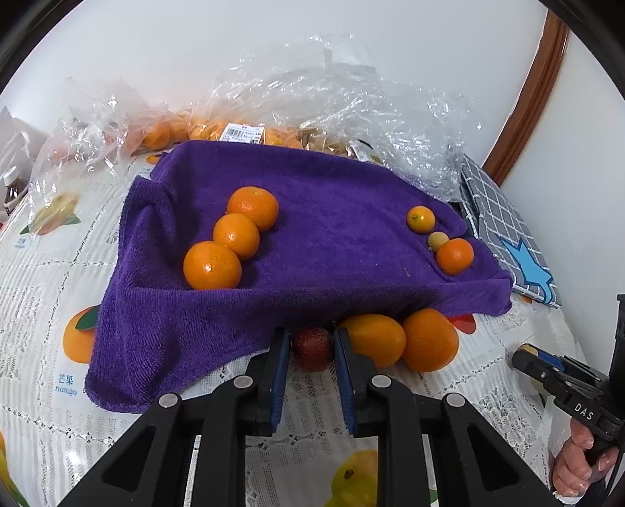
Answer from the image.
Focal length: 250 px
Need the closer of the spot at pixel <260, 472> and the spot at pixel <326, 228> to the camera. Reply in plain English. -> The nearer to the camera, of the spot at pixel <260, 472> and the spot at pixel <326, 228>, is the spot at pixel <260, 472>.
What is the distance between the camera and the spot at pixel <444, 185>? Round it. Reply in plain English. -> The distance from the camera to the spot at pixel <444, 185> is 32cm.
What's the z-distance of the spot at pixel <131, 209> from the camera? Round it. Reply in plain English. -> The depth at the spot at pixel <131, 209> is 13cm.
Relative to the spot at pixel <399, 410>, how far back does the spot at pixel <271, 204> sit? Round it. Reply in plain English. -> The spot at pixel <271, 204> is farther from the camera than the spot at pixel <399, 410> by 12cm.
